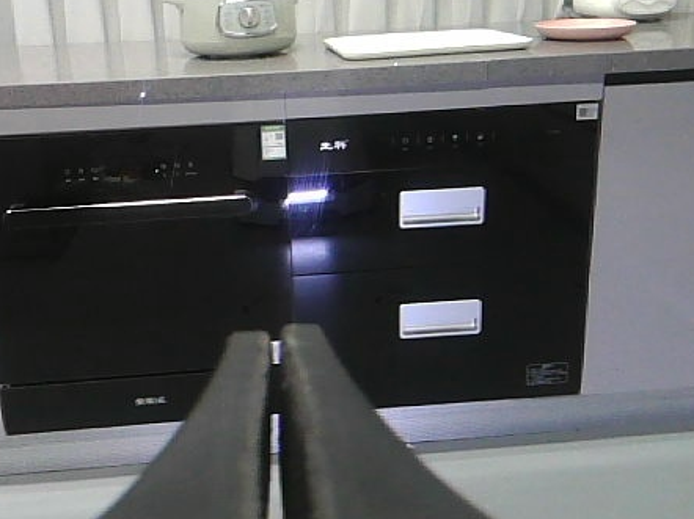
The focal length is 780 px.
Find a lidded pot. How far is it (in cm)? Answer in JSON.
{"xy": [236, 19], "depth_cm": 149.9}
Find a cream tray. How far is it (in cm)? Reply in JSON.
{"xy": [429, 43], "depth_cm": 157.6}
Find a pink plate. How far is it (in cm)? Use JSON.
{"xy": [584, 30], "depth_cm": 154.2}
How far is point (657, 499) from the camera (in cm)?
146.0
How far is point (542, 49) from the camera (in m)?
1.465
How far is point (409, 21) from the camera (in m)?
2.001
